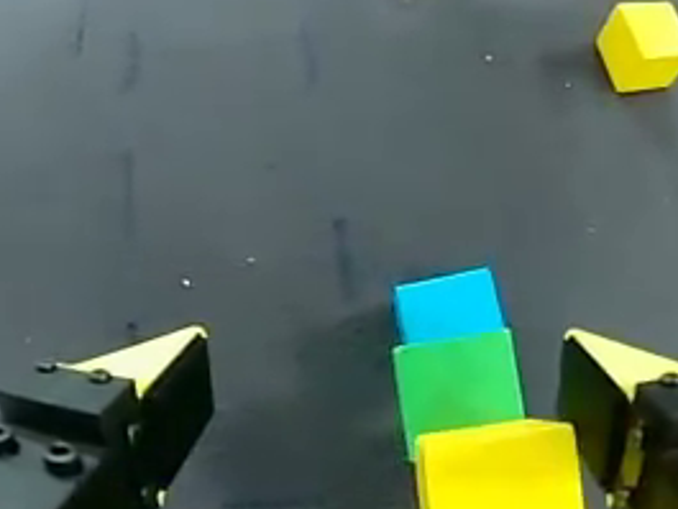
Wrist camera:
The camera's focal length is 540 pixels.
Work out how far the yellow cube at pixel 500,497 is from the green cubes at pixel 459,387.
About 3.8 cm.
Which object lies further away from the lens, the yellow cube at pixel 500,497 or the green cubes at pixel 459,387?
The green cubes.
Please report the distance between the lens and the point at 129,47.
About 23.2 cm.
